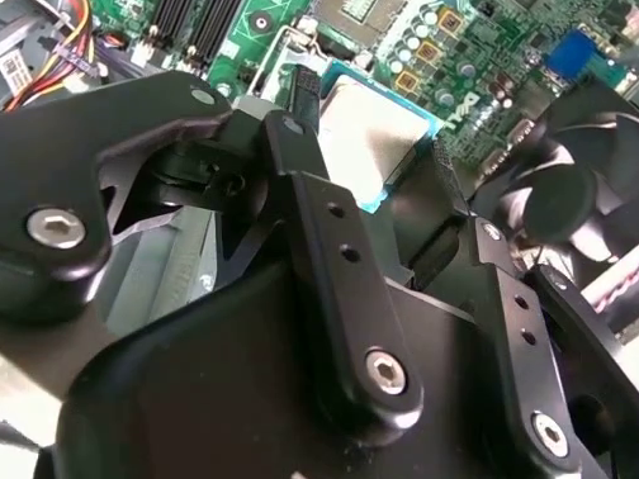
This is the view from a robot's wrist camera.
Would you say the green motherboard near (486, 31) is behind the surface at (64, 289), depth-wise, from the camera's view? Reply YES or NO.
YES.
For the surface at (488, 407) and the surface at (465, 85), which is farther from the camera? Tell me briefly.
The surface at (465, 85) is farther.
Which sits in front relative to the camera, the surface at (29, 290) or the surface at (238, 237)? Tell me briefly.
The surface at (29, 290) is nearer.
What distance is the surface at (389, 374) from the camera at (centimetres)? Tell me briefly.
About 6.9 centimetres from the camera.
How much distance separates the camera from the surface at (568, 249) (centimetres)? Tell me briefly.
It's about 20.4 centimetres away.
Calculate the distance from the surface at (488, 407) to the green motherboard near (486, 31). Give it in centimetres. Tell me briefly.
It comes to 23.4 centimetres.
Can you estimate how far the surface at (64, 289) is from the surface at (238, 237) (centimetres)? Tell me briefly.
5.2 centimetres
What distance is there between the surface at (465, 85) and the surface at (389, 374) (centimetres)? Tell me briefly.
Roughly 24.6 centimetres.
